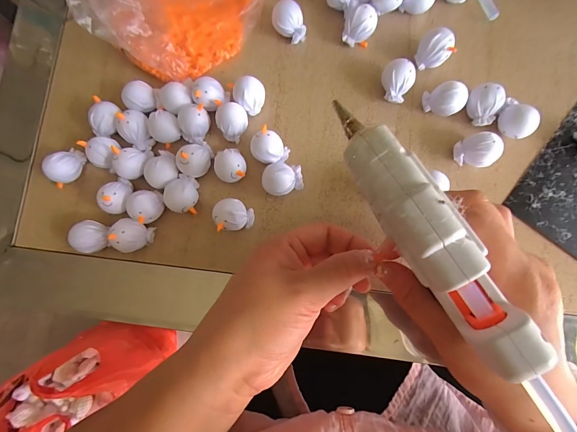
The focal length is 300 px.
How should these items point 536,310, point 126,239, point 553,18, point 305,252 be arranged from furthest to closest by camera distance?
point 553,18 > point 126,239 > point 305,252 > point 536,310

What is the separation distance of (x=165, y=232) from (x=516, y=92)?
31.9 cm

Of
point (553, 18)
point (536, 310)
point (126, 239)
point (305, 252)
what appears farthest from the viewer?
point (553, 18)

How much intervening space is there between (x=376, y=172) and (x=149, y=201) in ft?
0.606

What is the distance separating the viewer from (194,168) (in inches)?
9.37

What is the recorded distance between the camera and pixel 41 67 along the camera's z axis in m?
0.275

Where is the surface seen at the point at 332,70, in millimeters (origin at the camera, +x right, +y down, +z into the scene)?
(39, -129, 262)

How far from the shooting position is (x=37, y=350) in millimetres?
994

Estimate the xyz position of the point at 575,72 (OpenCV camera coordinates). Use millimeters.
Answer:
(243, -122, 247)

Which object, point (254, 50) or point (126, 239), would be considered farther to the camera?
point (254, 50)

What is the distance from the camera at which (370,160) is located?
0.414ft

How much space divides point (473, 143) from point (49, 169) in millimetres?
331

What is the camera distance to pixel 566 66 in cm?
24.9

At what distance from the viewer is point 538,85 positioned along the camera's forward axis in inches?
9.75

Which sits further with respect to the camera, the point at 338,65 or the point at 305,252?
the point at 338,65

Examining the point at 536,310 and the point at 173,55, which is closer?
the point at 536,310

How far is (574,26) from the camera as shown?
10.01 inches

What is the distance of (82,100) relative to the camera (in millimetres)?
276

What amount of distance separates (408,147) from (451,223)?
0.518 feet

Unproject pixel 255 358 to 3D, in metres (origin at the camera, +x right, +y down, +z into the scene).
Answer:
(-0.016, 0.070, 0.145)

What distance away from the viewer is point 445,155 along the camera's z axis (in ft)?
0.799

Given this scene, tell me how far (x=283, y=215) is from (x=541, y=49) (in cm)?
26.5

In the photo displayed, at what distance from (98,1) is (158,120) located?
0.082 metres
